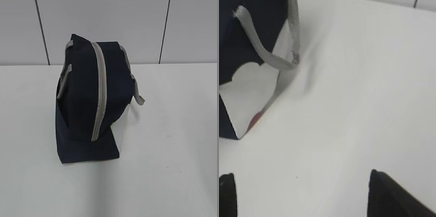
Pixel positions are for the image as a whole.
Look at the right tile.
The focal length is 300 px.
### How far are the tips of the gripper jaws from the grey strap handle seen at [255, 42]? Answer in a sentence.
Measured at the fingertips, my distance to the grey strap handle seen at [255, 42] is 0.26 m.

